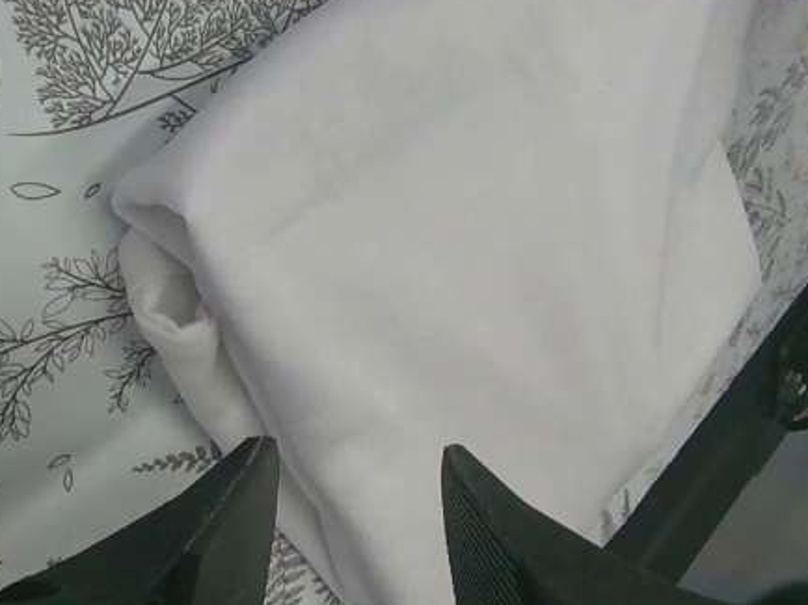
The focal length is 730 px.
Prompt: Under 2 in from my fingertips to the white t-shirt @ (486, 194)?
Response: no

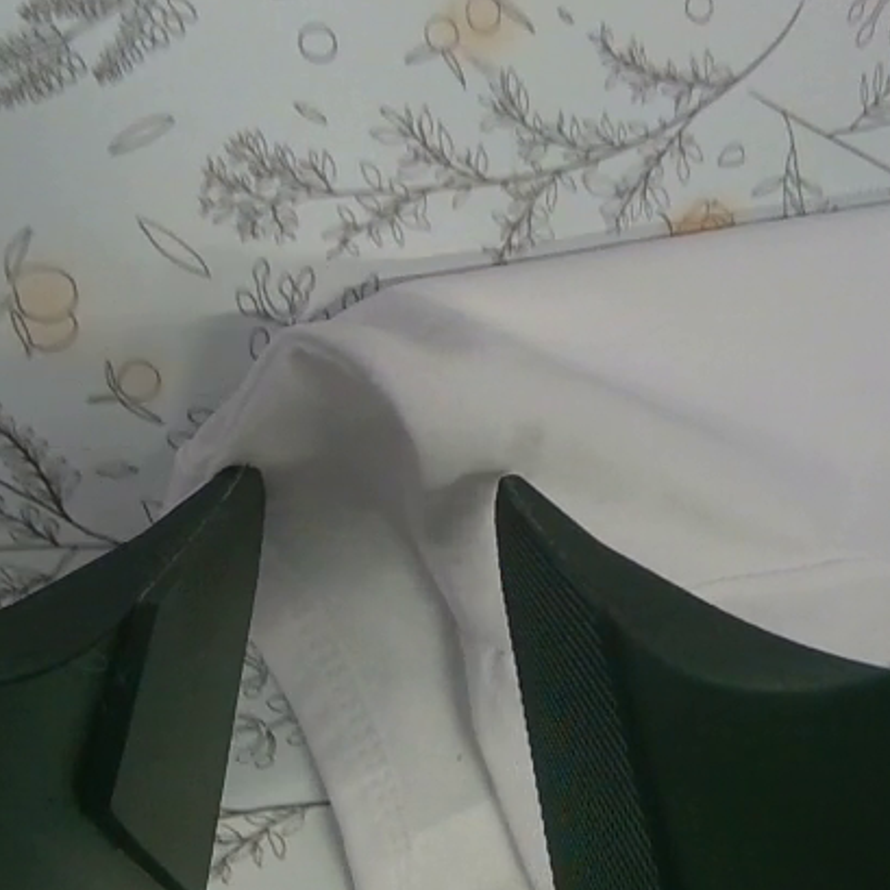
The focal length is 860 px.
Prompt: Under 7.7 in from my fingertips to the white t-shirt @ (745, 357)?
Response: yes

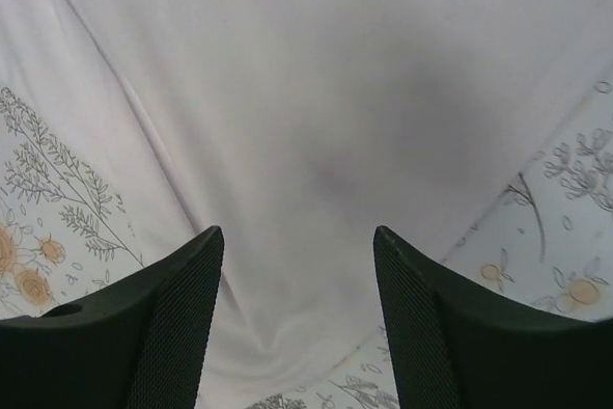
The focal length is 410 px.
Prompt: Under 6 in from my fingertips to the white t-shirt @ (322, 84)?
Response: yes

